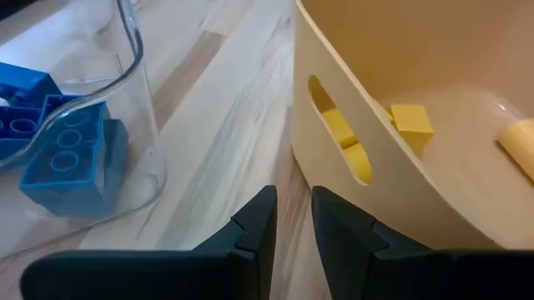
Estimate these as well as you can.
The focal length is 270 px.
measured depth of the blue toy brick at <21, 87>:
0.184 metres
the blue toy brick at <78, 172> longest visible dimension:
0.063 metres
